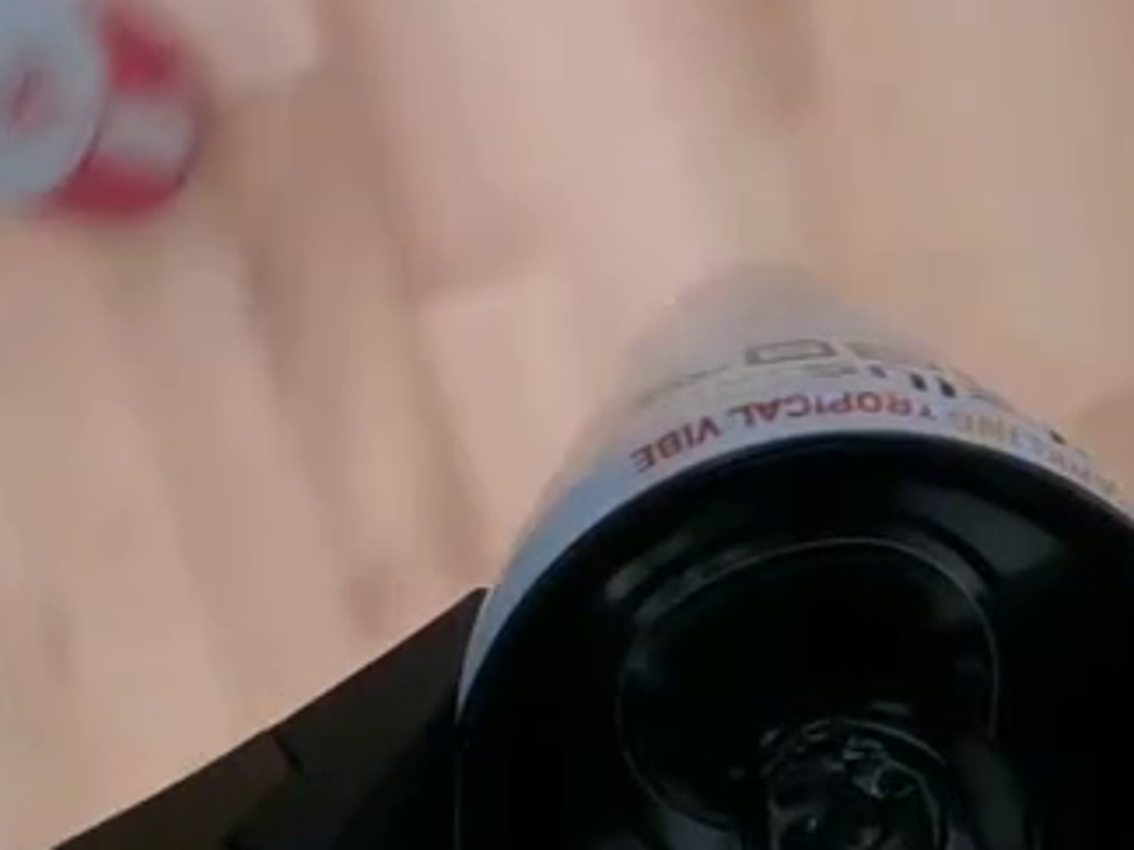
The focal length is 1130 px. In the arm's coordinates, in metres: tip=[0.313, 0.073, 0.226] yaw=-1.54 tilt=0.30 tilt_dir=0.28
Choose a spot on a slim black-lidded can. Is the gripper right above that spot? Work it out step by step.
Slim black-lidded can: pixel (845, 718)
Where the gripper would land: (830, 629)
Error right in the picture ≈ 0.000 m
Error up in the picture ≈ 0.002 m
Picture right, in the arm's axes = (cos(yaw), sin(yaw)) = (cos(-1.54), sin(-1.54)) = (0.031, -1.000)
Picture up, in the arm's axes = (-sin(yaw), cos(yaw)) = (1.000, 0.031)
Move = error right * picture right + error up * picture up = 0.000 * (0.031, -1.000) + 0.002 * (1.000, 0.031) = (0.002, 0.000) m
Target = tip + move = (0.313, 0.073) + (0.002, 0.000) = (0.315, 0.073) m
Distance to move = sqrt(0.002^2 + 0.000^2) = 0.002 m
Lined up (within 0.02 m)? 0.002 < 0.02, so yes
